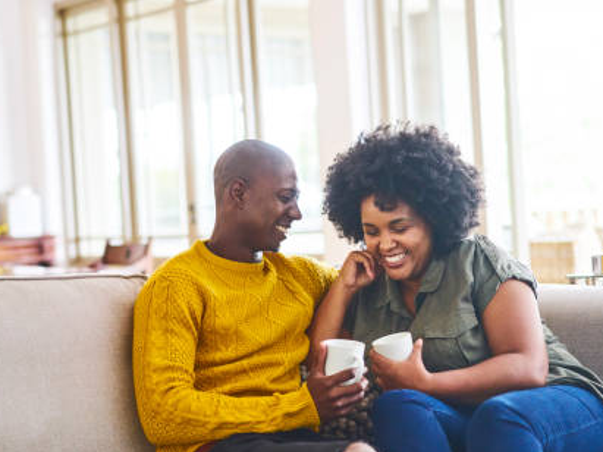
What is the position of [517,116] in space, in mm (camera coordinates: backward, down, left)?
(-4326, -502, -990)

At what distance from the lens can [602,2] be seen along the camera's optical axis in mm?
8608

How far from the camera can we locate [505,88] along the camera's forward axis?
4.34 meters

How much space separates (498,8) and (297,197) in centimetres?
264

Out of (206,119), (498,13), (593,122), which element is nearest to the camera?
(498,13)

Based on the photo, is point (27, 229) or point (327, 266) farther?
point (27, 229)

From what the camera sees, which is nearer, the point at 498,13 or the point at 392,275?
the point at 392,275

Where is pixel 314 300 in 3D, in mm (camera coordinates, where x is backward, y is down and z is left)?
(-2106, 167, -30)

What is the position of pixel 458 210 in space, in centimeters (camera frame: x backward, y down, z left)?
(-203, -3, -34)

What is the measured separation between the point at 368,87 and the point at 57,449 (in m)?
3.26

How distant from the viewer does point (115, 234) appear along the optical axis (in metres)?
6.50

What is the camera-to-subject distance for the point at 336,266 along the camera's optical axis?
2474mm

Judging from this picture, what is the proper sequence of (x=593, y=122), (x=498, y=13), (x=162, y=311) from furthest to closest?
(x=593, y=122), (x=498, y=13), (x=162, y=311)

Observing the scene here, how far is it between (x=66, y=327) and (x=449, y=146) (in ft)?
3.04

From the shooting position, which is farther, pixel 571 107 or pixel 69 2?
pixel 571 107

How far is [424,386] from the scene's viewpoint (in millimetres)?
1789

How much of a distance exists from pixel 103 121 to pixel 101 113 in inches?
2.1

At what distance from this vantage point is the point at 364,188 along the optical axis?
2.06 meters

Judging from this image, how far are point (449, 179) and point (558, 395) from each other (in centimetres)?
53

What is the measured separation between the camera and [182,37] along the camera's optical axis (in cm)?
581

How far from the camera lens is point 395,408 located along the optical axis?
1.74m

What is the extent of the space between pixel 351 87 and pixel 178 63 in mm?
1606

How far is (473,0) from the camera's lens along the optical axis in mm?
4257
